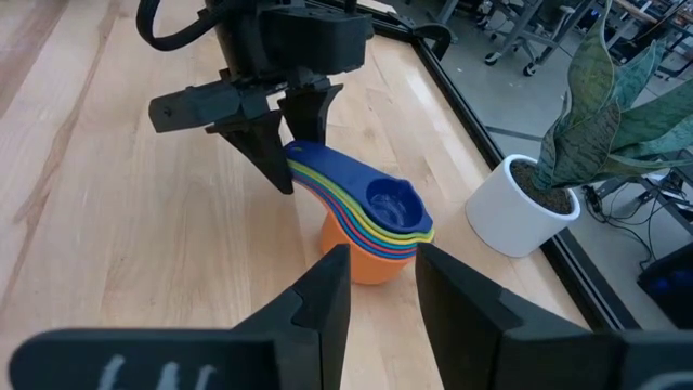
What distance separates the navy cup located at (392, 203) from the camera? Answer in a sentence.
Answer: The photo places the navy cup located at (392, 203) at a depth of 0.255 m.
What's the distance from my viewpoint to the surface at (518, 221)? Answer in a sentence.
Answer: The z-distance from the camera to the surface at (518, 221) is 0.355 m.
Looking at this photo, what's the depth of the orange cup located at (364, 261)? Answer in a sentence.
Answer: The depth of the orange cup located at (364, 261) is 0.251 m.
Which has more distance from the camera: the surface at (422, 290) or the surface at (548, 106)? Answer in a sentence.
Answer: Of the surface at (548, 106) and the surface at (422, 290), the more distant from the viewpoint is the surface at (548, 106).
